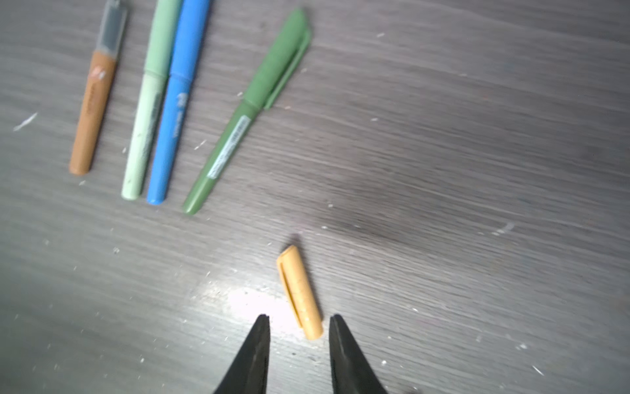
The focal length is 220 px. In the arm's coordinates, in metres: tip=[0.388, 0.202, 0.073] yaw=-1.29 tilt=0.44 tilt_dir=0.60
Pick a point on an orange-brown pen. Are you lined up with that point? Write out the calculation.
Orange-brown pen: pixel (92, 112)
Going straight down, the gripper lands at: (310, 272)
Gap right in the picture ≈ -0.149 m
Gap up in the picture ≈ 0.104 m
Picture right, in the arm's axes = (cos(yaw), sin(yaw)) = (cos(-1.29), sin(-1.29)) = (0.277, -0.961)
Picture up, in the arm's axes = (-sin(yaw), cos(yaw)) = (0.961, 0.277)
Move = gap right * picture right + gap up * picture up = -0.149 * (0.277, -0.961) + 0.104 * (0.961, 0.277) = (0.059, 0.172) m
New position = tip + move = (0.388, 0.202) + (0.059, 0.172) = (0.447, 0.374) m
Distance to move = sqrt(0.059^2 + 0.172^2) = 0.182 m
Lined up (within 0.02 m)? 0.182 >= 0.02, so no
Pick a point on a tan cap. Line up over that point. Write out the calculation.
Tan cap: pixel (299, 290)
Going straight down, the gripper lands at: (310, 272)
Gap right in the picture ≈ -0.006 m
Gap up in the picture ≈ -0.008 m
Picture right, in the arm's axes = (cos(yaw), sin(yaw)) = (cos(-1.29), sin(-1.29)) = (0.277, -0.961)
Picture up, in the arm's axes = (-sin(yaw), cos(yaw)) = (0.961, 0.277)
Move = gap right * picture right + gap up * picture up = -0.006 * (0.277, -0.961) + (-0.008) * (0.961, 0.277) = (-0.009, 0.004) m
New position = tip + move = (0.388, 0.202) + (-0.009, 0.004) = (0.379, 0.206) m
Distance to move = sqrt((-0.009)^2 + 0.004^2) = 0.010 m
Lined up before moving (within 0.02 m)? 0.010 < 0.02, so yes
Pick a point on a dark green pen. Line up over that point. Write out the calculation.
Dark green pen: pixel (245, 112)
Going straight down, the gripper lands at: (310, 272)
Gap right in the picture ≈ -0.038 m
Gap up in the picture ≈ 0.098 m
Picture right, in the arm's axes = (cos(yaw), sin(yaw)) = (cos(-1.29), sin(-1.29)) = (0.277, -0.961)
Picture up, in the arm's axes = (-sin(yaw), cos(yaw)) = (0.961, 0.277)
Move = gap right * picture right + gap up * picture up = -0.038 * (0.277, -0.961) + 0.098 * (0.961, 0.277) = (0.084, 0.064) m
New position = tip + move = (0.388, 0.202) + (0.084, 0.064) = (0.472, 0.266) m
Distance to move = sqrt(0.084^2 + 0.064^2) = 0.106 m
Lined up before moving (within 0.02 m)? 0.106 >= 0.02, so no
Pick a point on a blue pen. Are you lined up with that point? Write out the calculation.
Blue pen: pixel (177, 102)
Going straight down, the gripper lands at: (310, 272)
Gap right in the picture ≈ -0.085 m
Gap up in the picture ≈ 0.107 m
Picture right, in the arm's axes = (cos(yaw), sin(yaw)) = (cos(-1.29), sin(-1.29)) = (0.277, -0.961)
Picture up, in the arm's axes = (-sin(yaw), cos(yaw)) = (0.961, 0.277)
Move = gap right * picture right + gap up * picture up = -0.085 * (0.277, -0.961) + 0.107 * (0.961, 0.277) = (0.079, 0.111) m
New position = tip + move = (0.388, 0.202) + (0.079, 0.111) = (0.467, 0.313) m
Distance to move = sqrt(0.079^2 + 0.111^2) = 0.136 m
Lined up (within 0.02 m)? 0.136 >= 0.02, so no
